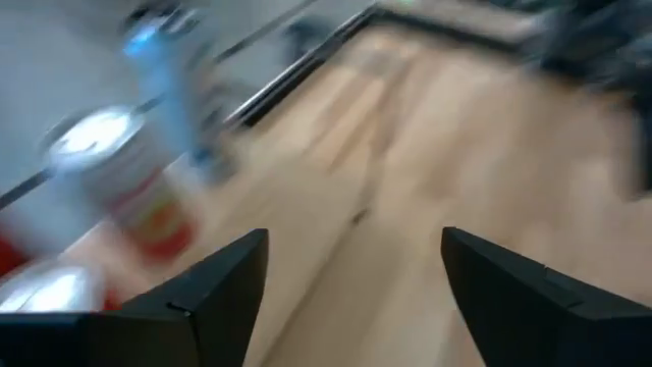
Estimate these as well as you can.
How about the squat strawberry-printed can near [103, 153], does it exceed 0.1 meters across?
No.

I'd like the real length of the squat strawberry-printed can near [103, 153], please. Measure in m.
0.121 meters.

